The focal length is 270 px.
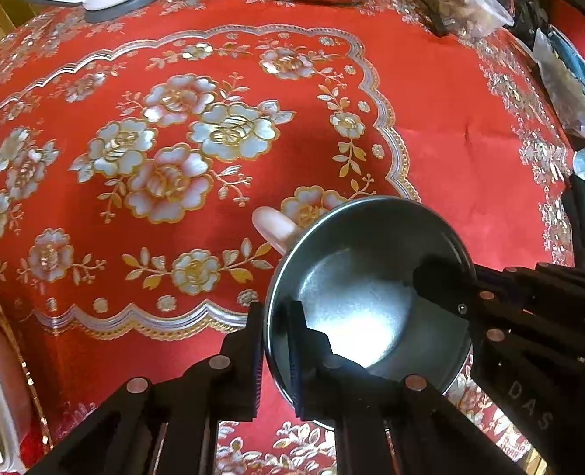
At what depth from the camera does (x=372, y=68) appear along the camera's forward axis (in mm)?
216

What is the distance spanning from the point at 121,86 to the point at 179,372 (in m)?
0.238

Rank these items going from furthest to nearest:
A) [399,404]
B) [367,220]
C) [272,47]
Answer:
[272,47] > [367,220] > [399,404]

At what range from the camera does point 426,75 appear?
22.8 centimetres

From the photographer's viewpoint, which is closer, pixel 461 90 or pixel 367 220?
pixel 367 220

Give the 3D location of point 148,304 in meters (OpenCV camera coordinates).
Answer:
(-0.090, 0.043, 0.149)

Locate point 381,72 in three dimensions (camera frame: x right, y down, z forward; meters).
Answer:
(0.089, -0.160, 0.216)

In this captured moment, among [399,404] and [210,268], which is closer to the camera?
[399,404]

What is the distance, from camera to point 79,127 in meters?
0.164

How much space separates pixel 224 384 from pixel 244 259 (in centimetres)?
9.9

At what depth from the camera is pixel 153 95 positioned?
179 millimetres

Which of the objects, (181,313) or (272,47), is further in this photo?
(272,47)

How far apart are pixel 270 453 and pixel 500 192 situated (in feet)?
0.998

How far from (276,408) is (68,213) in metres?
0.204

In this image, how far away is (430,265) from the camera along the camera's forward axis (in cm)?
12.3

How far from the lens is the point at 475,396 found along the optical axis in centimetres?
16.6

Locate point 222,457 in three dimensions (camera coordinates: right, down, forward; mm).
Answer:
(-45, 150, 134)

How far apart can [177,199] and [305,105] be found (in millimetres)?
121

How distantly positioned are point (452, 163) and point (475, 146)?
5.1 cm

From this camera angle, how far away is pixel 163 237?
159 mm

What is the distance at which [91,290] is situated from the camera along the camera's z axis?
0.144 meters

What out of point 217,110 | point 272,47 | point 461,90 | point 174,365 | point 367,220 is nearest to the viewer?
point 367,220

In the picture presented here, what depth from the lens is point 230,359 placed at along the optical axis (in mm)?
78
